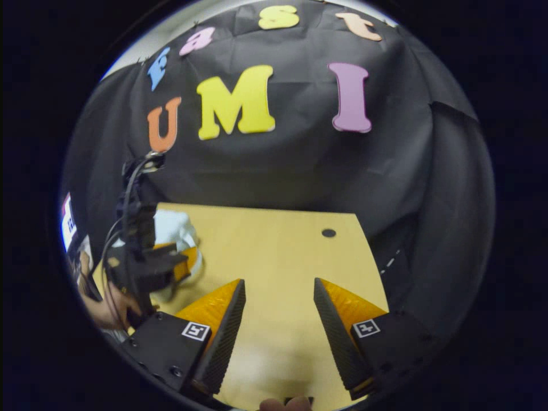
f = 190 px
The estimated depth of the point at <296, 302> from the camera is 36.6 centimetres.
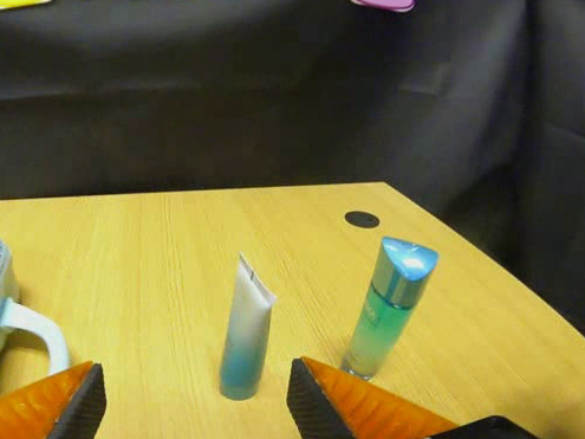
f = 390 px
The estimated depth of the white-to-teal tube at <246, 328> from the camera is 21.6 centimetres.
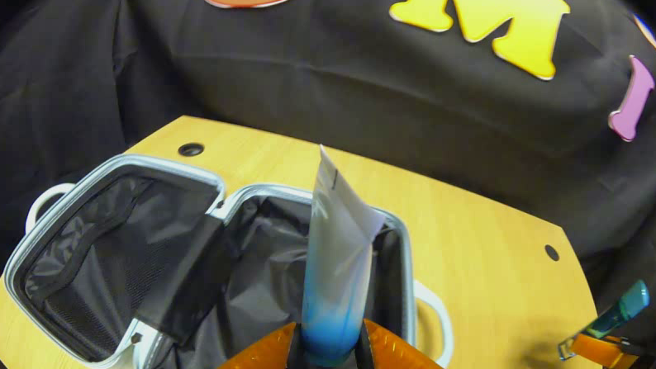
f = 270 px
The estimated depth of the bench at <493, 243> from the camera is 40.4 centimetres.
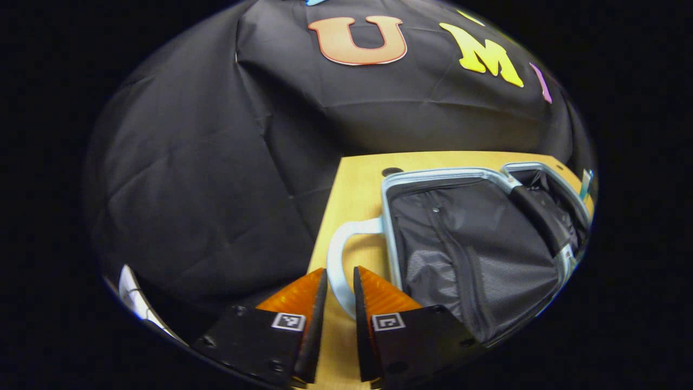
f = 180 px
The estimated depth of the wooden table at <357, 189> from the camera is 33.1 centimetres.
